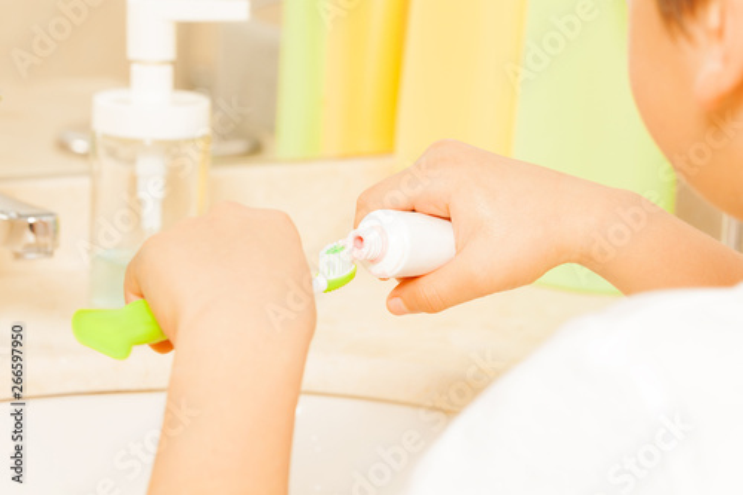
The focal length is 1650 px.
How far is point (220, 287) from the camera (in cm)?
74.4
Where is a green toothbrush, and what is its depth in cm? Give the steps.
Position in the image: (147, 327)
Endpoints: (79, 339), (352, 262)
Size in the image = √((352 - 79)² + (339 - 262)²) = 284 px
Real size ≈ 12.9 cm
Depth = focal length · real size / size in the image = 1650 · 12.9 / 284 = 74.9 cm
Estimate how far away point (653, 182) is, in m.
1.074
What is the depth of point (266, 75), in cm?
113.2
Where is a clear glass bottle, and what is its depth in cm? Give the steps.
Position in the image: (138, 201)
Endpoints: (91, 301), (177, 140)
Size in the image = √((177 - 91)² + (301 - 140)²) = 183 px
Real size ≈ 11.0 cm
Depth = focal length · real size / size in the image = 1650 · 11.0 / 183 = 99.2 cm
